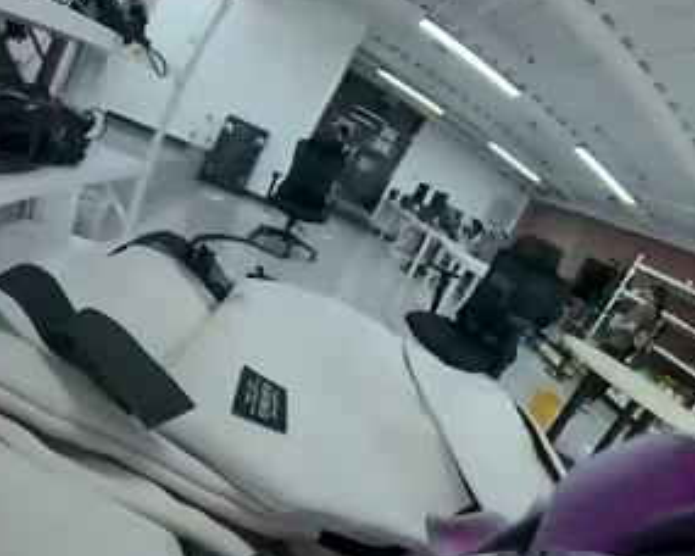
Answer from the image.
the point at (464,47) camera depth = 3.46 m
the point at (503,486) depth estimate = 0.22 m
Euclidean the point at (345,318)–the point at (464,47) = 3.99 m
camera depth of the point at (605,179) = 3.97 m
the point at (257,181) observed depth = 5.39 m
camera-nearest of the point at (345,318) and the point at (601,303) = the point at (345,318)
